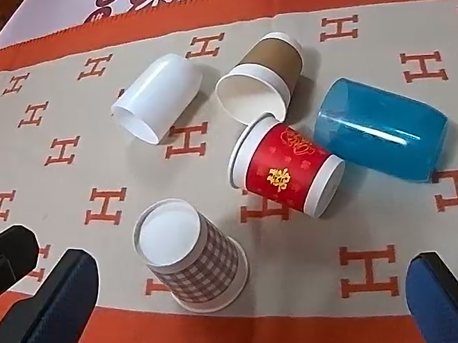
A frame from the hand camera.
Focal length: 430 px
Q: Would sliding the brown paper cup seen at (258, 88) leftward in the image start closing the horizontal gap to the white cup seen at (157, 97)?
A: yes
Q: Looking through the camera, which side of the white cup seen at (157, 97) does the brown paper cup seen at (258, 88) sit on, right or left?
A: right
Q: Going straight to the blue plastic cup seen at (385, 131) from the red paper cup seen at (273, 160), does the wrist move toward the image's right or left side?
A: right
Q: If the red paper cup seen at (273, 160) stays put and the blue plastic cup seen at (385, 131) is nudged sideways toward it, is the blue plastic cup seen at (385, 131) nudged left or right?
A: left
